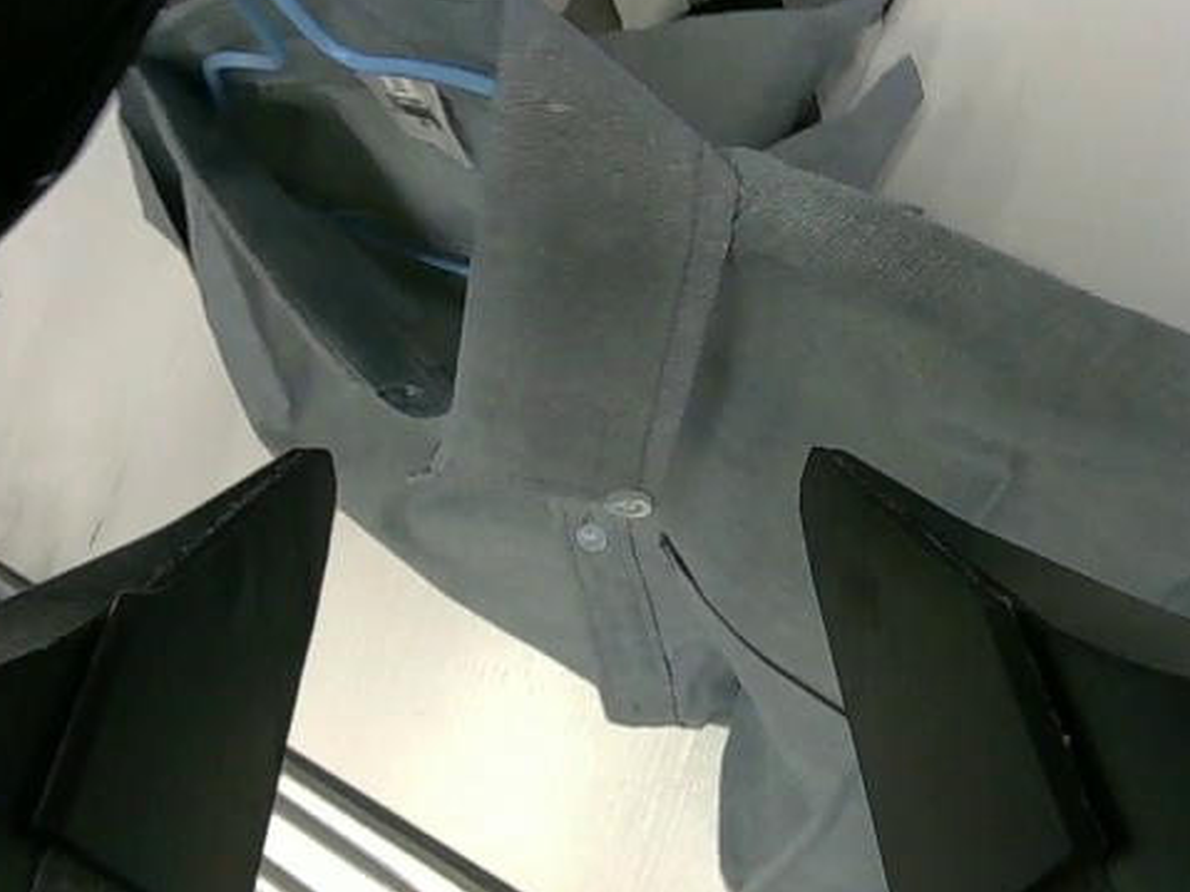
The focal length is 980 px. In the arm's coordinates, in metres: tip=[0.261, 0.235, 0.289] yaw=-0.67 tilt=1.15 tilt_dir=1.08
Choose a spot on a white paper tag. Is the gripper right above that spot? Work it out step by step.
White paper tag: pixel (411, 100)
Spot straight below the gripper: (827, 543)
Gap right in the image ≈ -0.041 m
Gap up in the image ≈ 0.081 m
Image right, in the arm's axes = (cos(yaw), sin(yaw)) = (cos(-0.67), sin(-0.67)) = (0.784, -0.621)
Image up, in the arm's axes = (-sin(yaw), cos(yaw)) = (0.621, 0.784)
Move = gap right × image right + gap up × image up = -0.041 × (0.784, -0.621) + 0.081 × (0.621, 0.784) = (0.018, 0.089) m
Target = tip + move = (0.261, 0.235) + (0.018, 0.089) = (0.279, 0.324) m
Distance to move = √(0.018² + 0.089²) = 0.091 m
Lined up (within 0.02 m)? 0.091 ≥ 0.02, so no
